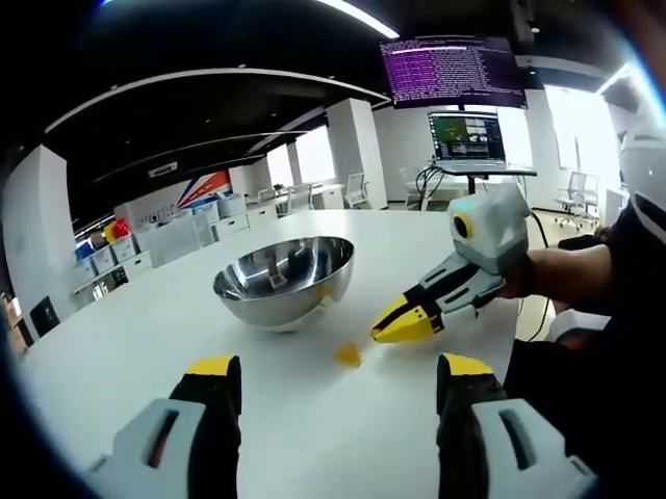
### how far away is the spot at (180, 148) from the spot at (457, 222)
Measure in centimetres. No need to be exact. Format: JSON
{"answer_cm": 568}

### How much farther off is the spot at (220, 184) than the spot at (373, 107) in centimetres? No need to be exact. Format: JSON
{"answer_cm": 206}

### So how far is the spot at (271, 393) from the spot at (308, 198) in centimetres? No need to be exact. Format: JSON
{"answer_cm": 269}

